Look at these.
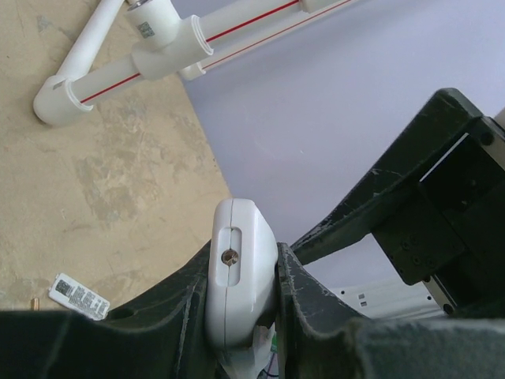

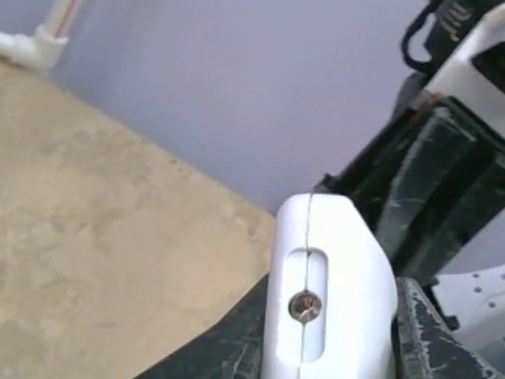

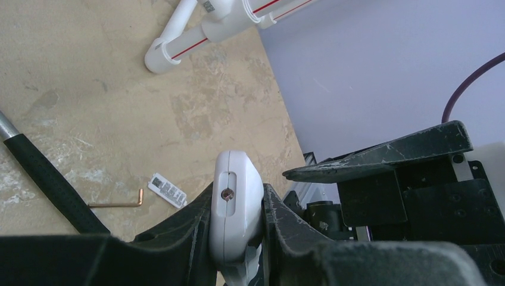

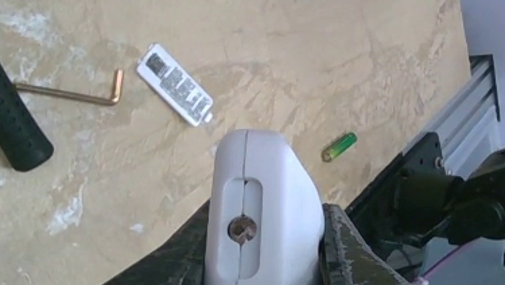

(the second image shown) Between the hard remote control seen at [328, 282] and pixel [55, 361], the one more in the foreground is the hard remote control seen at [328, 282].
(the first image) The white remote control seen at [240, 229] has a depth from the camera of 10.5 cm.
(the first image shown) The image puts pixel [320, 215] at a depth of 78.2 cm.
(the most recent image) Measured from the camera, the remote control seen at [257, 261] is 10.2 cm away.
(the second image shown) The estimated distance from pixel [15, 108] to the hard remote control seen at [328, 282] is 67.7 cm.
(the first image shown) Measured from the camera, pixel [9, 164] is 29.1 cm away.
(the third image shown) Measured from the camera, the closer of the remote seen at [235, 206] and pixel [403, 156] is the remote seen at [235, 206].
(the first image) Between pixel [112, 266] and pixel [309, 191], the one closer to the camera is pixel [112, 266].
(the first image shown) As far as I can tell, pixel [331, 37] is 68.4 cm from the camera.
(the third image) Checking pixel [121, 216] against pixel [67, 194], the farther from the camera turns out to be pixel [121, 216].
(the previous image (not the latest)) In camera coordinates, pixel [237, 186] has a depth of 10.3 cm.
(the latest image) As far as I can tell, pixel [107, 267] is 34.5 cm from the camera.
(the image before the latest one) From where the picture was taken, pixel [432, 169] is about 16.9 cm away.
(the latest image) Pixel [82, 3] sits 32.3 cm from the camera.
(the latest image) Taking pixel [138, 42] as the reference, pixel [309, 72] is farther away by 12.3 cm.
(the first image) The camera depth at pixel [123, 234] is 38.9 cm.
